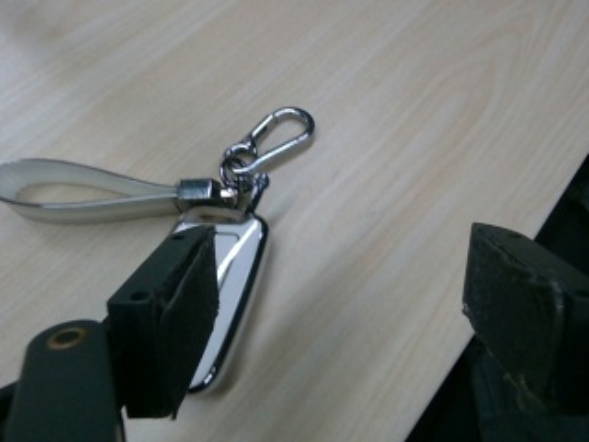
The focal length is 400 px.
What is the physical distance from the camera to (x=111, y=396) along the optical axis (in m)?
0.054

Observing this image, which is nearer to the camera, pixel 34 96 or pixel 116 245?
pixel 116 245

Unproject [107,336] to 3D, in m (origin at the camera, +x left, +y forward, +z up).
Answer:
(0.031, 0.068, -0.019)

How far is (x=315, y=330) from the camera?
14.7cm

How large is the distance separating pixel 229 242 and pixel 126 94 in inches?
3.95

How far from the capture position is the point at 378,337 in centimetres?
14.5

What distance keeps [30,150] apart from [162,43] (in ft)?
0.266

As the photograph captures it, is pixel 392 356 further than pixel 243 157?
No

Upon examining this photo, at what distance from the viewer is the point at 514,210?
0.165 m

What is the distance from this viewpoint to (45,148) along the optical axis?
18.0 cm

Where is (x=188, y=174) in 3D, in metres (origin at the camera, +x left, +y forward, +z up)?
(0.045, 0.174, 0.020)

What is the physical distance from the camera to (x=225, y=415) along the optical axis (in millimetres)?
136

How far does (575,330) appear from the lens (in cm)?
6.3

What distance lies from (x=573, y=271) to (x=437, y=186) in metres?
0.103

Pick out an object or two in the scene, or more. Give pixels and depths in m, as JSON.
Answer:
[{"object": "chrome key fob", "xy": [229, 291], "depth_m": 0.138}]

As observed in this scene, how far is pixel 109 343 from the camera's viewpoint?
0.067 metres

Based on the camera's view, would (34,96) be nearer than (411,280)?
No

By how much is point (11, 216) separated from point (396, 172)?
16.1cm
